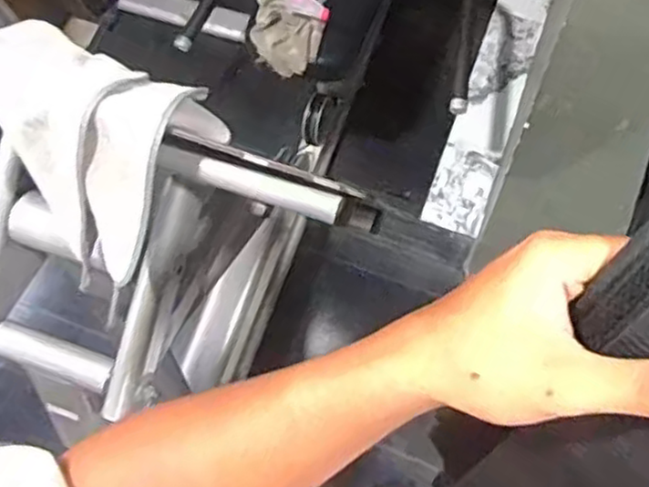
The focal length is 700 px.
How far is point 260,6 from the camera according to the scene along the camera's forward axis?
52.98 inches

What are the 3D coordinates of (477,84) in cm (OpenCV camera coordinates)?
(41.1, -42.8, 181.0)

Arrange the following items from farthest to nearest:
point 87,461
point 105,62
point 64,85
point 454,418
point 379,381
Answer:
point 105,62 > point 64,85 > point 454,418 > point 87,461 > point 379,381

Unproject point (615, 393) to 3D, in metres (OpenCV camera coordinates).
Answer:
(0.116, 0.059, 0.279)

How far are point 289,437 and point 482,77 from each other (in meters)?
1.62

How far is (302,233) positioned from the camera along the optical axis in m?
1.67

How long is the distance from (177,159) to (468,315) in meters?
0.40

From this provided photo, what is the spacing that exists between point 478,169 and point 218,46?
0.80m

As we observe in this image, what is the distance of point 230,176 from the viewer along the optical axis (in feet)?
2.18

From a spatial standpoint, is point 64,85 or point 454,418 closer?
point 454,418

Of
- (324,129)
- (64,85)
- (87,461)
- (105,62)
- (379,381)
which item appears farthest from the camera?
(324,129)

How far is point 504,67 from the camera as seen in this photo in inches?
70.24

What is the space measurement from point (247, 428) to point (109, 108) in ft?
1.15

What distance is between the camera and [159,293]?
2.571 feet

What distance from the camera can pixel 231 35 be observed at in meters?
1.90

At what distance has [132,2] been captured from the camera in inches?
79.08

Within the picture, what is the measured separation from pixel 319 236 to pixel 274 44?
20.69 inches

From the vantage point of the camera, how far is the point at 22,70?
0.61 meters

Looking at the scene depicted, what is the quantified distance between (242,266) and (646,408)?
1.18 meters

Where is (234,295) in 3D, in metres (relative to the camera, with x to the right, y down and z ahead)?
(-0.173, 0.097, 1.430)

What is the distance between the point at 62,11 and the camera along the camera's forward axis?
188.5cm

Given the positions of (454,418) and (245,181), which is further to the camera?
(245,181)

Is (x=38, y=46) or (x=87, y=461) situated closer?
(x=87, y=461)
